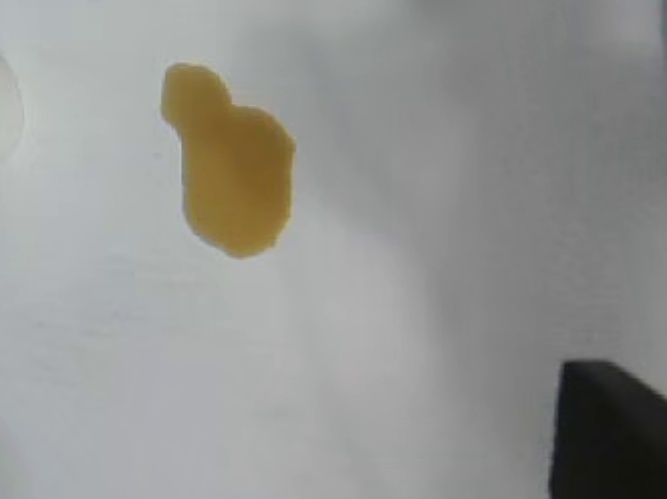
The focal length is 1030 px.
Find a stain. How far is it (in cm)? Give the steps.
Location: (238, 151)
Opposite edges: (215, 74), (257, 254)
Size in the image = √((257 − 215)² + (254 − 74)²) = 185 px
Real size ≈ 6.8 cm
Distance from the camera = focal length × real size ÷ size in the image = 1030 × 6.8 ÷ 185 = 37.9 cm
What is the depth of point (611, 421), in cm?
10.4
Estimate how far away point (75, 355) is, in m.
0.436
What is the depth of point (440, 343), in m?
0.324
